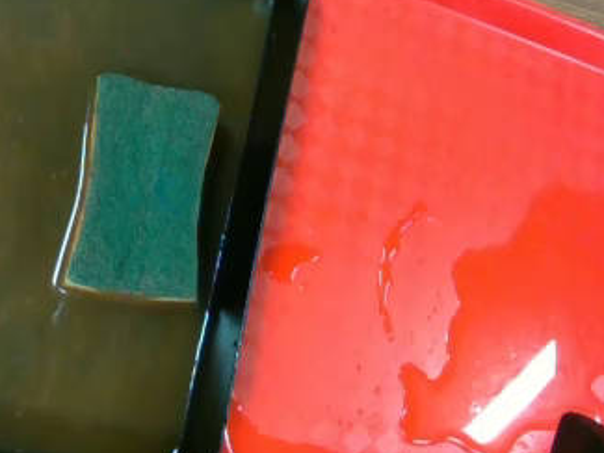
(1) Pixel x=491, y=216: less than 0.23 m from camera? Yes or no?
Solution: No
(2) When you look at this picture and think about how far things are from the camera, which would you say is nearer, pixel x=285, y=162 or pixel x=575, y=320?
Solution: Pixel x=285, y=162 sits closer.
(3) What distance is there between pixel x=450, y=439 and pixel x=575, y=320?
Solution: Straight line: 0.103 m.
